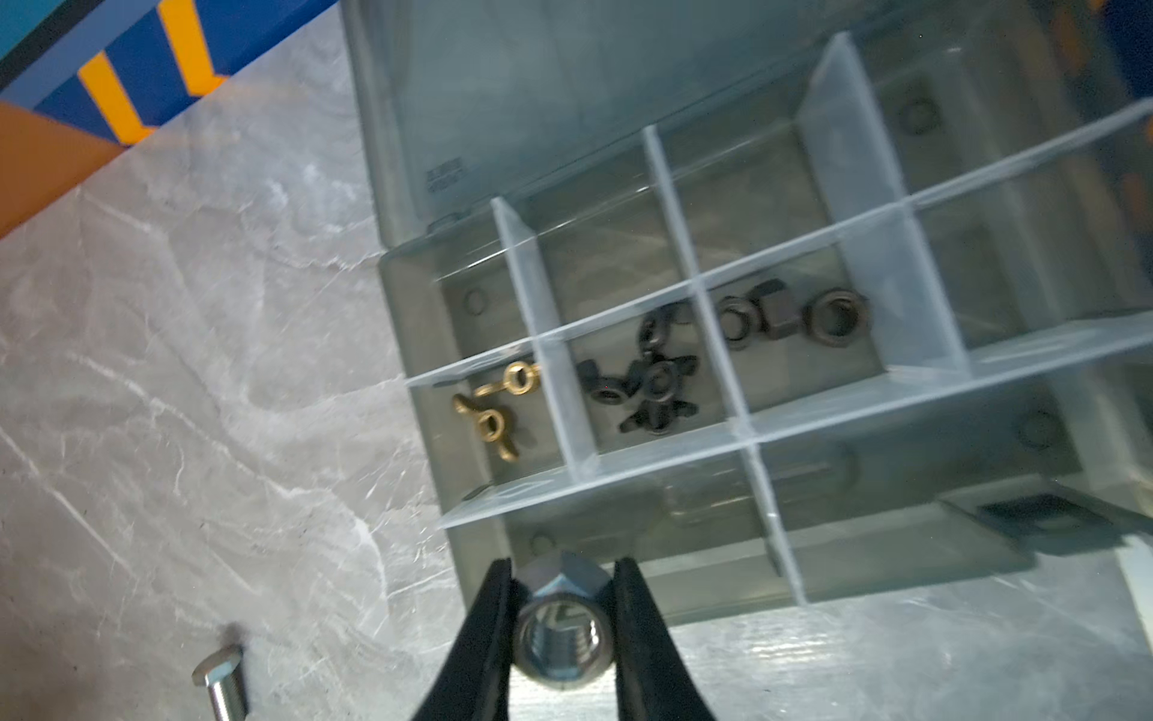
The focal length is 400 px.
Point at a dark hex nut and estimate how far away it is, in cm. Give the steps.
Location: (770, 294)
Edges: (764, 282), (787, 336)
Apparent size = √((787 − 764)² + (336 − 282)²) = 59 px
Physical size ≈ 2.6 cm
Distance = focal length × physical size / apparent size = 400 × 2.6 / 59 = 17.6 cm
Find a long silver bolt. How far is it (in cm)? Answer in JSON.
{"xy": [218, 672], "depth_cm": 28.2}
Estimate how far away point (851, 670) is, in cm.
19.7
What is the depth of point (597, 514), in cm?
22.7
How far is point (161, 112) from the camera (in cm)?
31.9
